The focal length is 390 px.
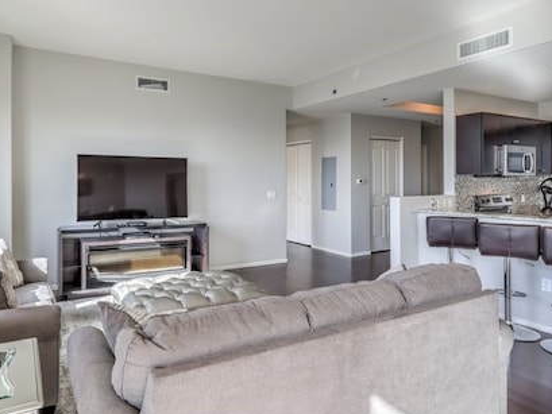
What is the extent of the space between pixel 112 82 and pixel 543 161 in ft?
18.4

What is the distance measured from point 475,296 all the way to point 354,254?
16.3 feet

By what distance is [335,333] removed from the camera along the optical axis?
1.35 meters

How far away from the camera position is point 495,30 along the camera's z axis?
364cm

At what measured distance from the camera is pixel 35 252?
4238mm

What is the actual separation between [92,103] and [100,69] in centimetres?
43

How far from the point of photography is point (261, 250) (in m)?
5.95

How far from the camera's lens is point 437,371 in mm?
1693

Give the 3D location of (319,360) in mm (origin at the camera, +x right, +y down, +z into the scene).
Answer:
(129, 484, 1290)

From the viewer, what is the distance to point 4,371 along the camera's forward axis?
4.40 feet

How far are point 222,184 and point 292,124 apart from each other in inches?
112

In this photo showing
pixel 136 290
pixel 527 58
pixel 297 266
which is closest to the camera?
pixel 136 290

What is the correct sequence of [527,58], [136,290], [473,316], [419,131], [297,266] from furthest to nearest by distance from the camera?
[419,131] → [297,266] → [527,58] → [136,290] → [473,316]

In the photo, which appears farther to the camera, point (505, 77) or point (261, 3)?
point (505, 77)

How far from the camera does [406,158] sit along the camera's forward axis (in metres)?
7.57

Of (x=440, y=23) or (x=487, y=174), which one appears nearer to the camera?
(x=440, y=23)

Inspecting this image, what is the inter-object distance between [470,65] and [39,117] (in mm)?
4551

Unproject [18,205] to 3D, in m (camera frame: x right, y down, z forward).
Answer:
(-2.89, -0.01, 4.11)

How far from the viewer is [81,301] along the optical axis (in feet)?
13.1

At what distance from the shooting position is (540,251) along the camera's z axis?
3.37 metres

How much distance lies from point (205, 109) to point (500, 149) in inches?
143

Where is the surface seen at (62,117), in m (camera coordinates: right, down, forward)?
(-2.49, -1.04, 4.31)

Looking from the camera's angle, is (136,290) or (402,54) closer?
(136,290)
